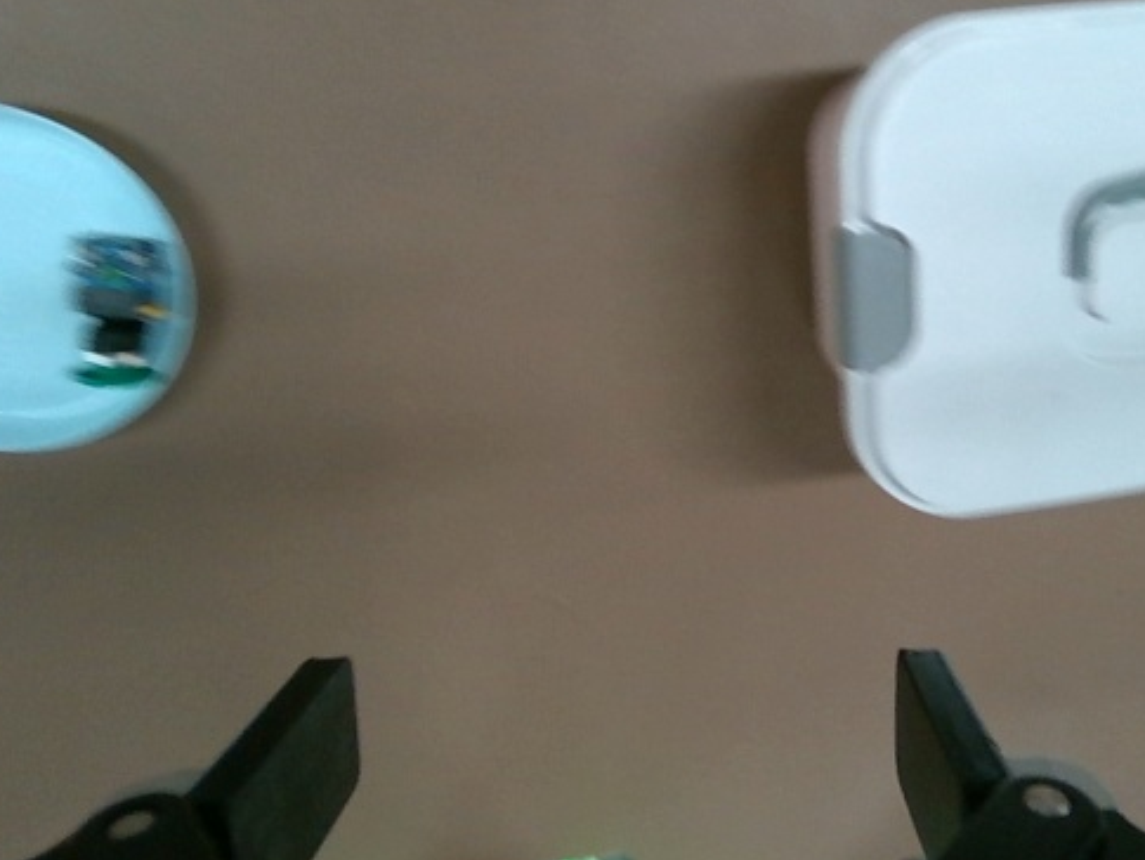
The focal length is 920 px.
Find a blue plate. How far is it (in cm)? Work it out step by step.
Position in the image: (17, 185)
Edge pixels: (61, 126), (61, 447)
Size in pixels = 447 - 126 = 321 px
Physical size ≈ 17.3 cm
Depth = focal length × physical size / size in pixels = 920 × 17.3 / 321 = 49.6 cm
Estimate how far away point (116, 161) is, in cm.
47.2
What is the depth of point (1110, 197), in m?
0.422
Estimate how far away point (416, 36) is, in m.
0.493
